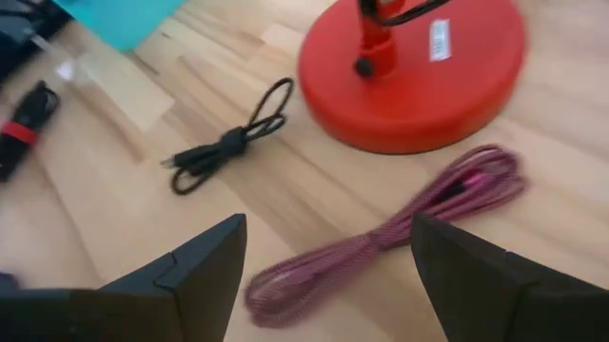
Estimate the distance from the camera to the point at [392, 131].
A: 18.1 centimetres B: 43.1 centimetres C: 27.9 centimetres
A
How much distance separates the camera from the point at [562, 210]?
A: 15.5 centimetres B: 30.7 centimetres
A
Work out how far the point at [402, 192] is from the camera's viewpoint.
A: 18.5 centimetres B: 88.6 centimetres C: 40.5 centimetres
A
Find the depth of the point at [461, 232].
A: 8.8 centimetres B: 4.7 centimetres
A
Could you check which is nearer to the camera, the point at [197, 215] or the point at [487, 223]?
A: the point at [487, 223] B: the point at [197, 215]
A
